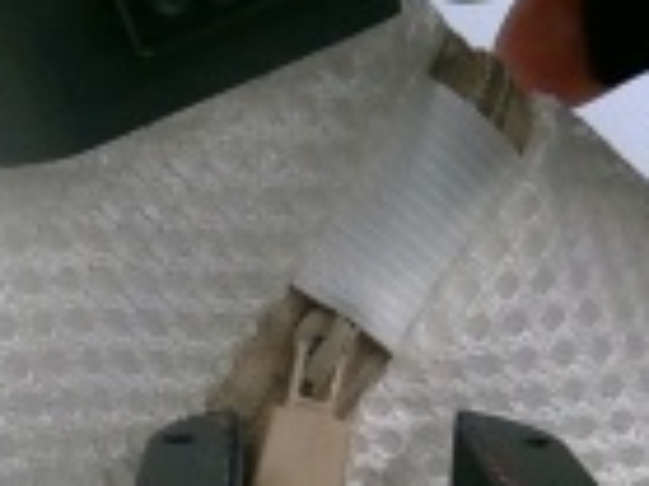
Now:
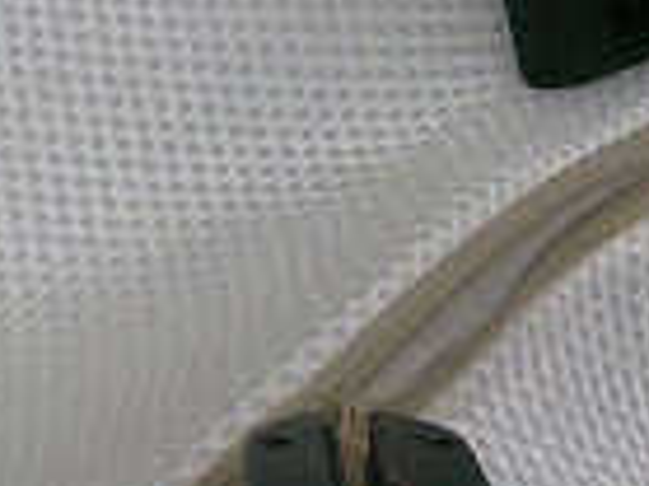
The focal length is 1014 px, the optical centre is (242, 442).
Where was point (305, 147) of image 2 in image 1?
out of view
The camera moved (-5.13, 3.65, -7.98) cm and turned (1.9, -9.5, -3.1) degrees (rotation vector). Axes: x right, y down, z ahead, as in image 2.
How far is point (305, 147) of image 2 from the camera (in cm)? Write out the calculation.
Match in image 1: out of view, so can't triangulate
Estimated depth ≈ 18.7 cm
